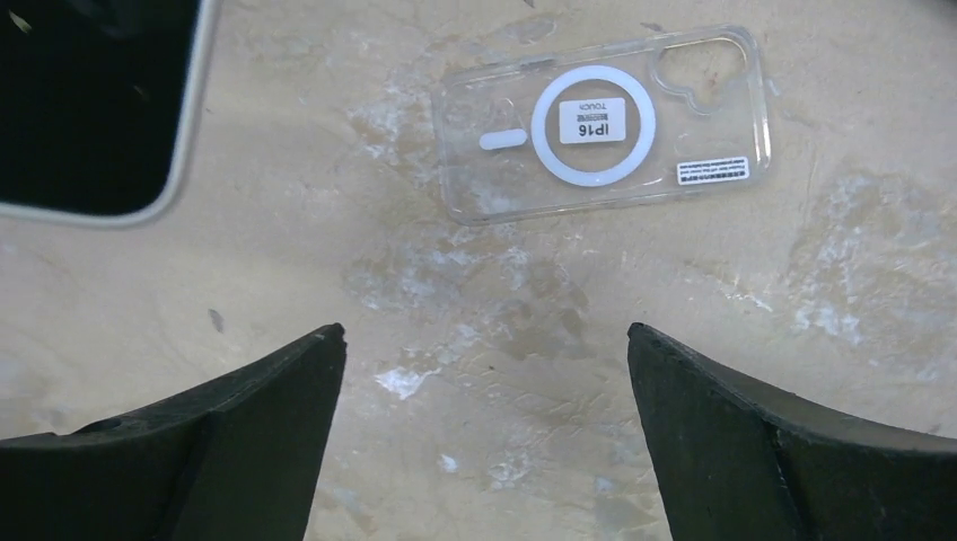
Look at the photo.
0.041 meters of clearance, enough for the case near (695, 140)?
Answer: No
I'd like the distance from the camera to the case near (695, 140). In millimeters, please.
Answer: About 228 millimeters.
